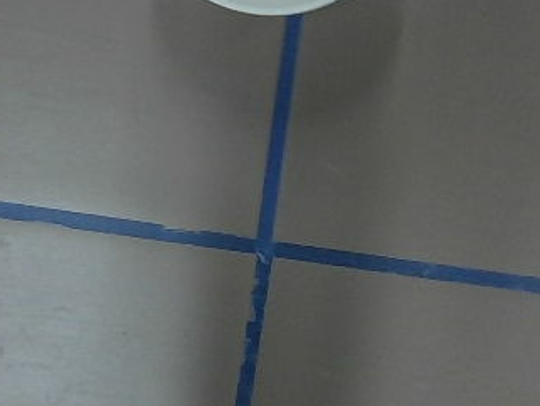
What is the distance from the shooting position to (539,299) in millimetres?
510

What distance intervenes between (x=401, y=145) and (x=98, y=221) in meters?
0.193

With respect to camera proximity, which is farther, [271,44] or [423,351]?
[423,351]

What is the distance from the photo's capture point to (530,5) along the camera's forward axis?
489 millimetres

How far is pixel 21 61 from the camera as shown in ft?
1.499

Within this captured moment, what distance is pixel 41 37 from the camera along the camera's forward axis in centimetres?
45.7

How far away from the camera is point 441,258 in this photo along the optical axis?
0.500 metres

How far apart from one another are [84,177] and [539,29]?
0.296m

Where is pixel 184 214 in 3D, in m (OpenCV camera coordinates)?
(-0.053, 0.007, 0.479)

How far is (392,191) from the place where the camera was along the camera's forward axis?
1.614 ft

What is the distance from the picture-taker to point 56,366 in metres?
0.480

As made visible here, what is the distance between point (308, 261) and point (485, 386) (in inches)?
5.51

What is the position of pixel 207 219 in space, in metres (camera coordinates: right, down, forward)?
(-0.038, 0.010, 0.481)

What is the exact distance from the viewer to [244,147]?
0.478 metres

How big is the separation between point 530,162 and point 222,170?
19.4 cm

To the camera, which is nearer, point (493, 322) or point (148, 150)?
point (148, 150)

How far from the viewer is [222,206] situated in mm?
481

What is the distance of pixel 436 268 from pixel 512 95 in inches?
4.66

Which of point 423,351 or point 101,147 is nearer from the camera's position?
point 101,147

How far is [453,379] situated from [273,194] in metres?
0.166

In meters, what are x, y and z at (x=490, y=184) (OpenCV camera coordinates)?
(0.138, -0.012, 0.498)
